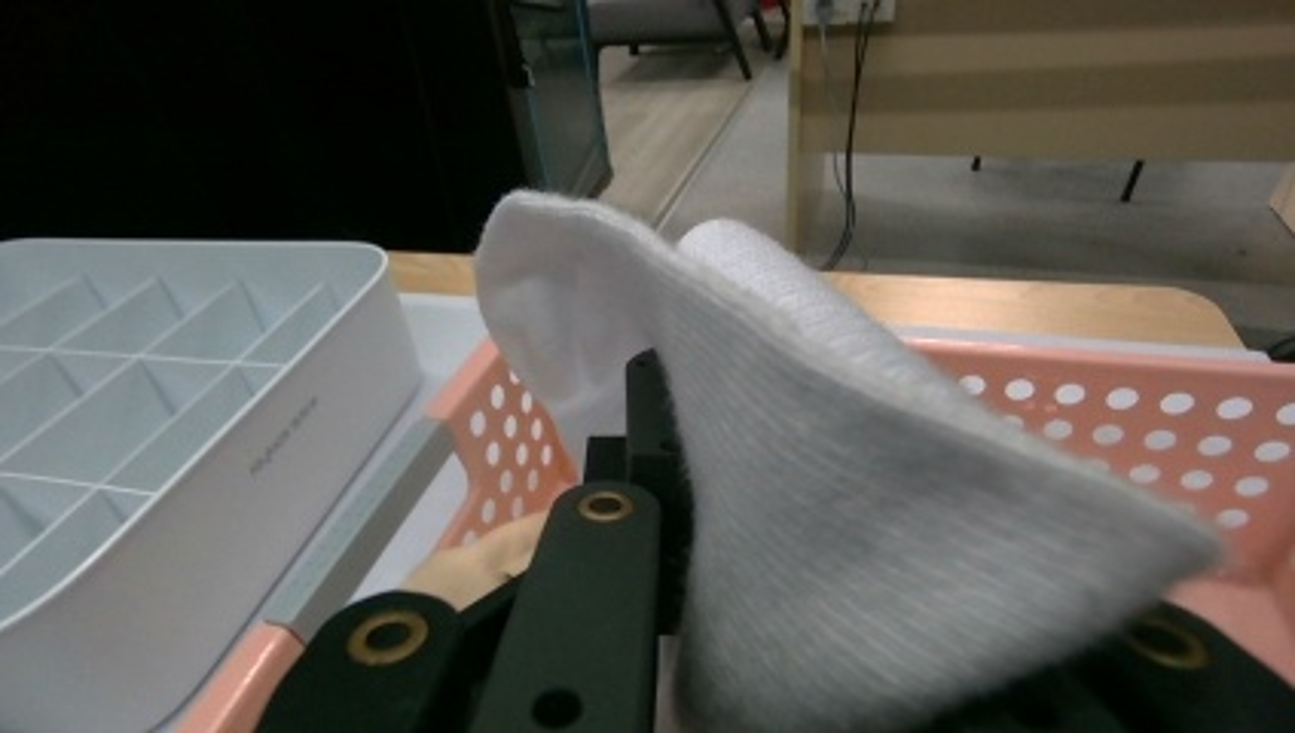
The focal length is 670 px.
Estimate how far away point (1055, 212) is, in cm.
177.4
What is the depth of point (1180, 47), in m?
1.116
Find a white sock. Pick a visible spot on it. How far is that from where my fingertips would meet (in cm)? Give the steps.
Where the fingertips would meet: at (697, 416), depth ~ 11.2 cm
White sock: at (826, 459), depth ~ 6.5 cm
Ahead = object depth - fingertip depth = 6.5 - 11.2 = -4.7 cm
Right of the fingertips ~ 0.9 cm
Down from the fingertips ~ 0.1 cm
Distance = sqrt(ahead**2 + right**2 + down**2) = sqrt((-4.7)**2 + 0.9**2 + 0.1**2) = 4.8 cm
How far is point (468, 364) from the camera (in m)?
0.251
